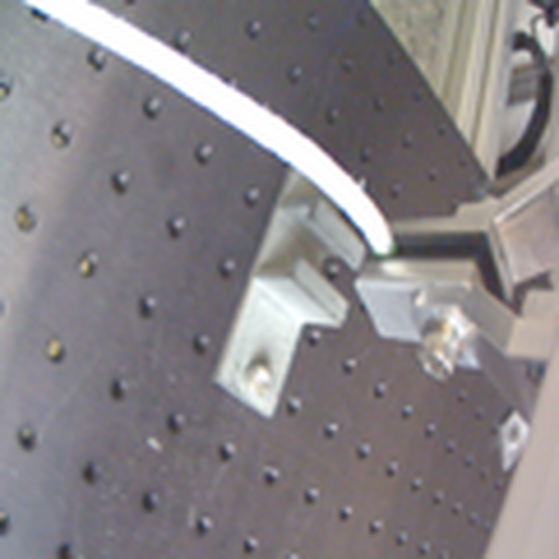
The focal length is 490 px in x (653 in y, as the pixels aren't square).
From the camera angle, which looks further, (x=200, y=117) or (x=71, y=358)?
(x=200, y=117)

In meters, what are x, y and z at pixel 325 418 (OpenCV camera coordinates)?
(0.021, 0.048, 0.224)

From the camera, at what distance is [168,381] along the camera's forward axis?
179mm

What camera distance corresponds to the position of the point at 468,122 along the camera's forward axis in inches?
12.63

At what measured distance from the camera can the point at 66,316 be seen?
0.513ft

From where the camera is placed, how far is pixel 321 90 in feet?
0.73

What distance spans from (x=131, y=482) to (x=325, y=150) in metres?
0.14

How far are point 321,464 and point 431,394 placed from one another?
0.283ft

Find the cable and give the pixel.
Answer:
[242,117]

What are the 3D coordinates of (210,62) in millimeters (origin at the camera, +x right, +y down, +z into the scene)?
(-28, -65, 189)

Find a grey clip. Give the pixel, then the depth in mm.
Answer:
(284,311), 206 mm

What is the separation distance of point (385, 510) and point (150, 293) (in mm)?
157

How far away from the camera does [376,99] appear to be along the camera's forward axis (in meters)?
0.24

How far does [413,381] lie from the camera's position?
26.2cm

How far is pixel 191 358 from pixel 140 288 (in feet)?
0.09

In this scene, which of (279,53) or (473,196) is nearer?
(279,53)

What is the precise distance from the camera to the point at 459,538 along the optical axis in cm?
29.5

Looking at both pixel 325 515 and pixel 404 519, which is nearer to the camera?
pixel 325 515

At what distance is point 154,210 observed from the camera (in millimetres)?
176
